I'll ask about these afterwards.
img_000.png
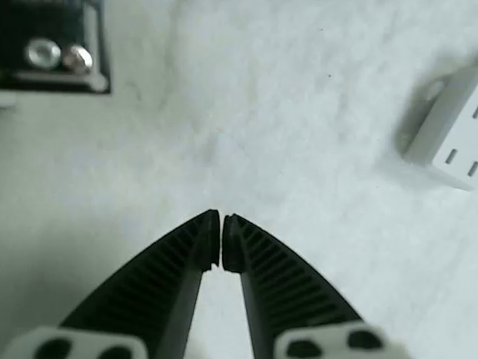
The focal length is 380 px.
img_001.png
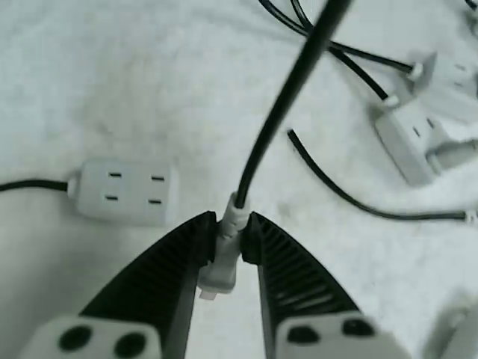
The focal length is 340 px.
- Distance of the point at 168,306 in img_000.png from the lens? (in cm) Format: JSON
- {"result_cm": 8.9}
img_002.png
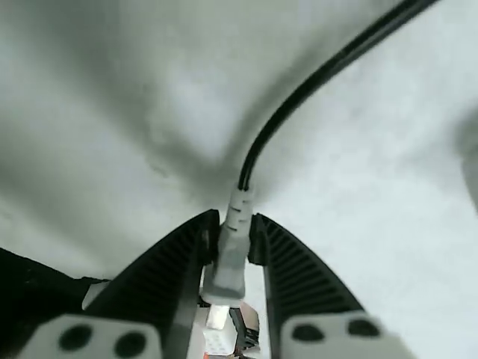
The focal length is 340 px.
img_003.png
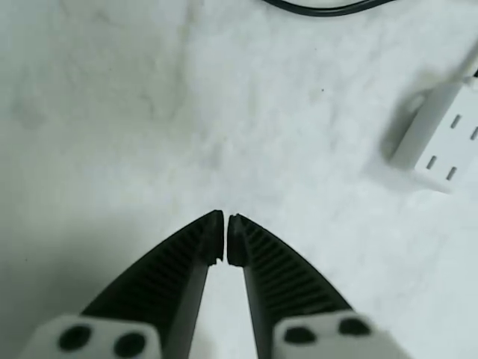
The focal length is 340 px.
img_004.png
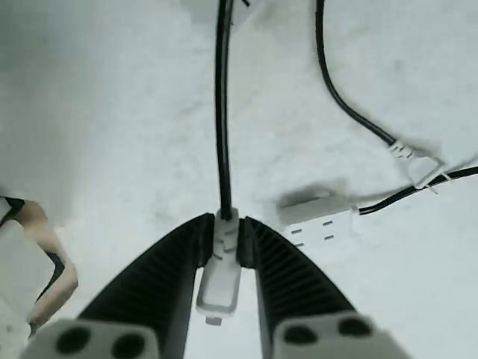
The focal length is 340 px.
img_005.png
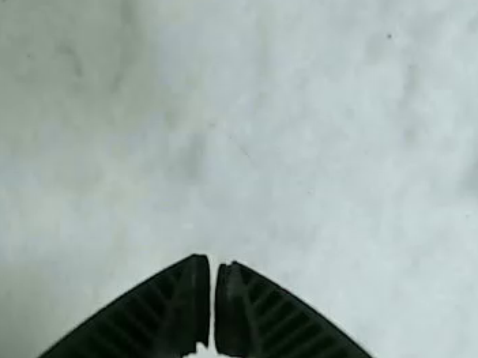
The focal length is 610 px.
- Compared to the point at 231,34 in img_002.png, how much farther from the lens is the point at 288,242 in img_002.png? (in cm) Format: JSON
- {"result_cm": 3.2}
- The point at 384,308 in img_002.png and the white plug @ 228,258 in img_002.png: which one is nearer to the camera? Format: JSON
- {"result": "white plug @ 228,258 in img_002.png"}
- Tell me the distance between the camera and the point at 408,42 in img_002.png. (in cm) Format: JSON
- {"result_cm": 7.4}
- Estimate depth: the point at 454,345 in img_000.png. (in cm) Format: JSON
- {"result_cm": 19.8}
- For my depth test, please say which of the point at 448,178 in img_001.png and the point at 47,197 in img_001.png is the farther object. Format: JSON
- {"result": "point at 448,178 in img_001.png"}
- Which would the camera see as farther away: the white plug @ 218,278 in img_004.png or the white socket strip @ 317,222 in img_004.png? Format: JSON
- {"result": "white socket strip"}
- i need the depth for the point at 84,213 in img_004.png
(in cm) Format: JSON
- {"result_cm": 22.6}
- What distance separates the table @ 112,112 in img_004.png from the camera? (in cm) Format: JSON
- {"result_cm": 20.2}
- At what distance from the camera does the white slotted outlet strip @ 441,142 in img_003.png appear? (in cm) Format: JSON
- {"result_cm": 16.1}
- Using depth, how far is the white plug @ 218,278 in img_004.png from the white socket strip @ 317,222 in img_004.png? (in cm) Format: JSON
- {"result_cm": 11.4}
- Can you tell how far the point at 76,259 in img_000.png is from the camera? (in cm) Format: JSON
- {"result_cm": 18.3}
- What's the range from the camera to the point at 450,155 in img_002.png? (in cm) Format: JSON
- {"result_cm": 9.4}
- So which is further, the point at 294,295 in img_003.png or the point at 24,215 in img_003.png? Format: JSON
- {"result": "point at 24,215 in img_003.png"}
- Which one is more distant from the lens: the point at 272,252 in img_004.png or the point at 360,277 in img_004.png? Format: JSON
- {"result": "point at 360,277 in img_004.png"}
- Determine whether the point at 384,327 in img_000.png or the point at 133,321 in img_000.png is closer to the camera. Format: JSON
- {"result": "point at 133,321 in img_000.png"}
